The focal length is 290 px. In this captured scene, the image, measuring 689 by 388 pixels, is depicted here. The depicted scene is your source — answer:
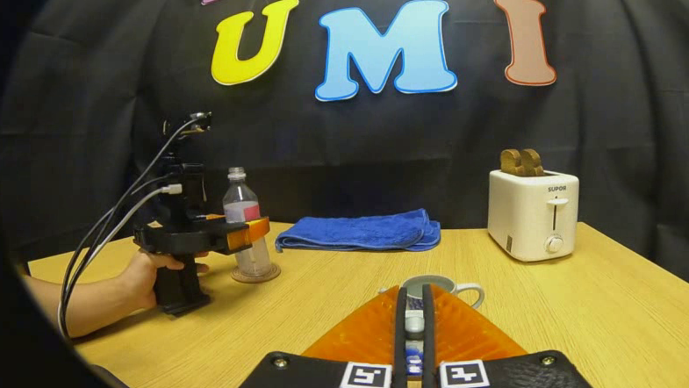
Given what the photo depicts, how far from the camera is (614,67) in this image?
0.383 metres

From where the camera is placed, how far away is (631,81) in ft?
1.167

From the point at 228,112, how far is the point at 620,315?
0.968 meters

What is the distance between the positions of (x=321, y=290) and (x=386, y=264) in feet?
0.459

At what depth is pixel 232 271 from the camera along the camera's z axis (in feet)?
1.495

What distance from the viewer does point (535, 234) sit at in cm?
36.8

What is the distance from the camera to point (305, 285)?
0.423 metres

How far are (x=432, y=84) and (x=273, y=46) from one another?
452 millimetres

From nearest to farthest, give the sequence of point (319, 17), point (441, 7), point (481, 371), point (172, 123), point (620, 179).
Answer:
point (481, 371)
point (620, 179)
point (441, 7)
point (319, 17)
point (172, 123)

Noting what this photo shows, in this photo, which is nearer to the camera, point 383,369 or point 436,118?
point 383,369

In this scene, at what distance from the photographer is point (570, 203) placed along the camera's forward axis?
13.38 inches

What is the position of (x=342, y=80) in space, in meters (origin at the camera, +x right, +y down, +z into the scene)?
(-0.015, -0.310, 0.634)

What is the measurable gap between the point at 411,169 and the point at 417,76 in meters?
0.252

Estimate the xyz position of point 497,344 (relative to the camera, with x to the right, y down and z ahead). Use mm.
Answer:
(51, 67, 80)

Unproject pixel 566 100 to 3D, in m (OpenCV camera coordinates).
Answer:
(0.539, -0.258, 0.495)

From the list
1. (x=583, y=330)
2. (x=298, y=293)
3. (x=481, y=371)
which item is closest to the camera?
(x=481, y=371)

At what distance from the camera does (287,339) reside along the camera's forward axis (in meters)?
0.283

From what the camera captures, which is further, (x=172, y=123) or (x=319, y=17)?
(x=172, y=123)

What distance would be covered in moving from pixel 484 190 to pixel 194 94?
2.983 ft

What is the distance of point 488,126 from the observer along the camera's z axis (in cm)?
56.7

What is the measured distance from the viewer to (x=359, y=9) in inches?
23.63

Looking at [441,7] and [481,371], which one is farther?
[441,7]

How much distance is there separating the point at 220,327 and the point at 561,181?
1.780 ft
